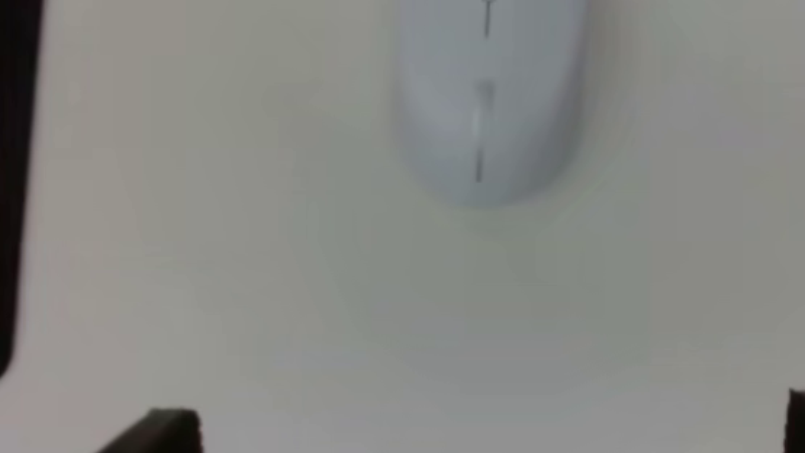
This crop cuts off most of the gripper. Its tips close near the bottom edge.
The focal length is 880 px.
Prompt: Relative to the gripper, where exactly is the mouse at [490, 38]: left/right, above/below, ahead/behind, in inches? Tell me briefly.
Response: 0.4 inches right, 0.8 inches up and 6.8 inches forward.

